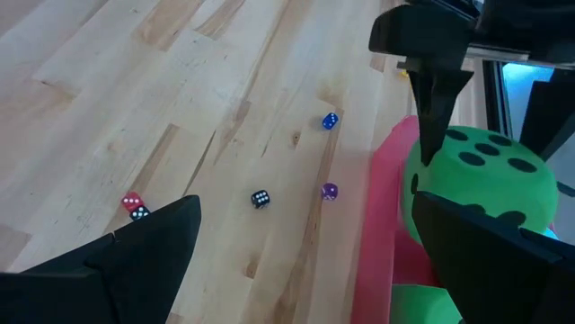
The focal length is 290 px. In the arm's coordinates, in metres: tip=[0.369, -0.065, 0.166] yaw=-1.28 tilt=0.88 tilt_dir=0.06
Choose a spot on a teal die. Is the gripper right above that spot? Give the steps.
Teal die: at (483, 172)
Going straight down, the gripper lands at: (244, 273)
Gap right in the image: about 0.130 m
Gap up in the image: about 0.049 m
Image right, in the arm's axes = (cos(yaw), sin(yaw)) = (cos(-1.28), sin(-1.28)) = (0.287, -0.958)
Image up, in the arm's axes = (-sin(yaw), cos(yaw)) = (0.958, 0.287)
Move = gap right * image right + gap up * image up = 0.130 * (0.287, -0.958) + 0.049 * (0.958, 0.287) = (0.084, -0.110) m
Target = tip + move = (0.369, -0.065) + (0.084, -0.110) = (0.453, -0.175) m
Distance to move = sqrt(0.084^2 + (-0.110)^2) = 0.138 m
Lined up (within 0.02 m)? 0.138 >= 0.02, so no
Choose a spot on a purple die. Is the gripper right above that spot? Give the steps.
Purple die: at (330, 188)
Going straight down, the gripper lands at: (244, 273)
Gap right in the image: about 0.081 m
Gap up in the image: about 0.085 m
Image right, in the arm's axes = (cos(yaw), sin(yaw)) = (cos(-1.28), sin(-1.28)) = (0.287, -0.958)
Image up, in the arm's axes = (-sin(yaw), cos(yaw)) = (0.958, 0.287)
Move = gap right * image right + gap up * image up = 0.081 * (0.287, -0.958) + 0.085 * (0.958, 0.287) = (0.105, -0.053) m
Target = tip + move = (0.369, -0.065) + (0.105, -0.053) = (0.474, -0.118) m
Distance to move = sqrt(0.105^2 + (-0.053)^2) = 0.118 m
Lined up (within 0.02 m)? 0.118 >= 0.02, so no
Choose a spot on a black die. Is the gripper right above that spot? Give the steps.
Black die: at (260, 197)
Going straight down, the gripper lands at: (244, 273)
Gap right in the image: about 0.008 m
Gap up in the image: about 0.066 m
Image right, in the arm's axes = (cos(yaw), sin(yaw)) = (cos(-1.28), sin(-1.28)) = (0.287, -0.958)
Image up, in the arm's axes = (-sin(yaw), cos(yaw)) = (0.958, 0.287)
Move = gap right * image right + gap up * image up = 0.008 * (0.287, -0.958) + 0.066 * (0.958, 0.287) = (0.066, 0.011) m
Target = tip + move = (0.369, -0.065) + (0.066, 0.011) = (0.435, -0.054) m
Distance to move = sqrt(0.066^2 + 0.011^2) = 0.067 m
Lined up (within 0.02 m)? 0.067 >= 0.02, so no
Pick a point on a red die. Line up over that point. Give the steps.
Red die: at (132, 202)
Going straight down, the gripper lands at: (244, 273)
Gap right in the image: about -0.101 m
Gap up in the image: about 0.051 m
Image right, in the arm's axes = (cos(yaw), sin(yaw)) = (cos(-1.28), sin(-1.28)) = (0.287, -0.958)
Image up, in the arm's axes = (-sin(yaw), cos(yaw)) = (0.958, 0.287)
Move = gap right * image right + gap up * image up = -0.101 * (0.287, -0.958) + 0.051 * (0.958, 0.287) = (0.020, 0.111) m
Target = tip + move = (0.369, -0.065) + (0.020, 0.111) = (0.389, 0.046) m
Distance to move = sqrt(0.020^2 + 0.111^2) = 0.113 m
Lined up to begin with (within 0.02 m)? 0.113 >= 0.02, so no
